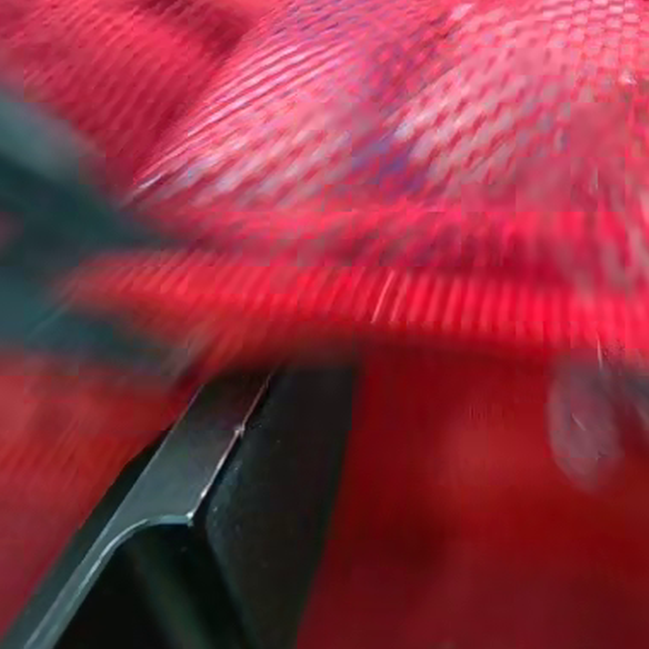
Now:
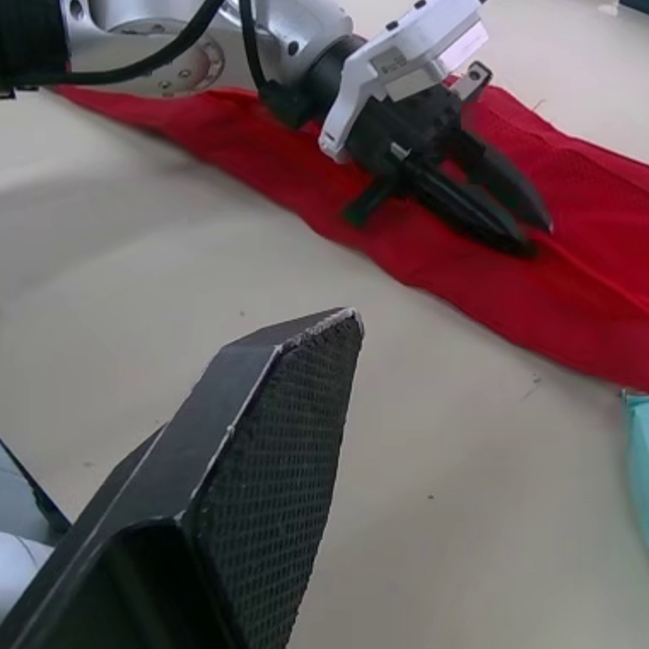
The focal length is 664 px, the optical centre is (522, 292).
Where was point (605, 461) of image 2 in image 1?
out of view
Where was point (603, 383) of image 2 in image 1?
out of view
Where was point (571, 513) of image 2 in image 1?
out of view
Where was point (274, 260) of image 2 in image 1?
out of view
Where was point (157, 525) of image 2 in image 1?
on the gripper
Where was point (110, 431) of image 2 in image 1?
out of view
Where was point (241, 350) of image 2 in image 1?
on the gripper
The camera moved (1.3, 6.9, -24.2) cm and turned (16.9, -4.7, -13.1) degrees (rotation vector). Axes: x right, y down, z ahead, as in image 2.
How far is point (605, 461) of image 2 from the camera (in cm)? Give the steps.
Match in image 1: out of view, so can't triangulate
Estimated depth ≈ 25.4 cm
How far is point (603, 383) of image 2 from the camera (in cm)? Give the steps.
Match in image 1: out of view, so can't triangulate
Estimated depth ≈ 28.3 cm
